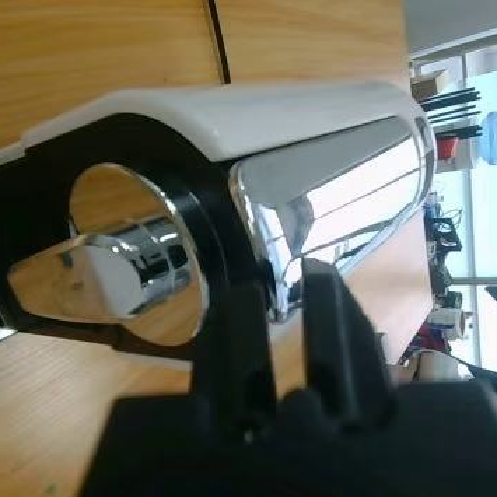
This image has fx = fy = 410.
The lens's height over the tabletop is 29.6 cm.
